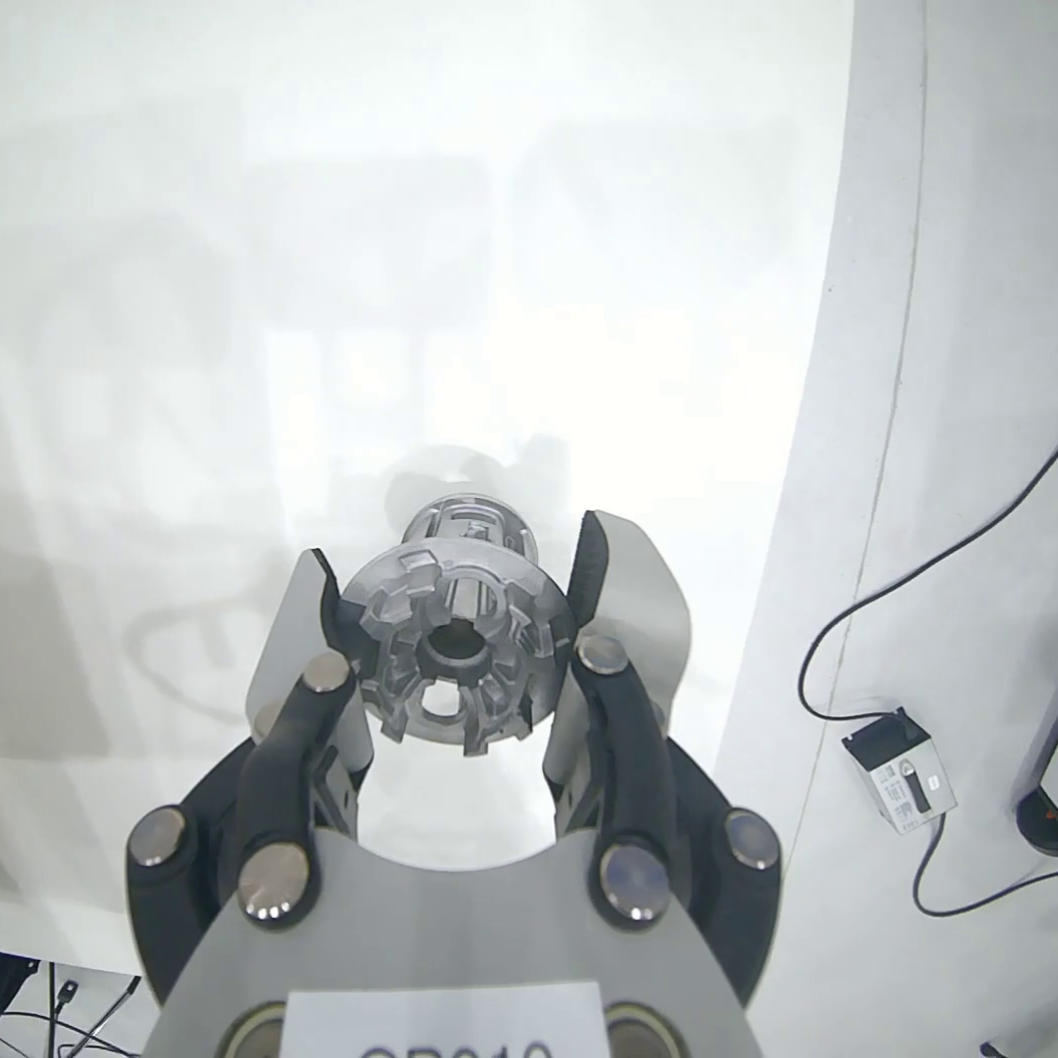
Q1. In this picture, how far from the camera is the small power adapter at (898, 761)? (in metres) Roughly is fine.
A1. 0.81 metres

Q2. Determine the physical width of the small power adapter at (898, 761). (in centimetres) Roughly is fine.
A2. 14 centimetres

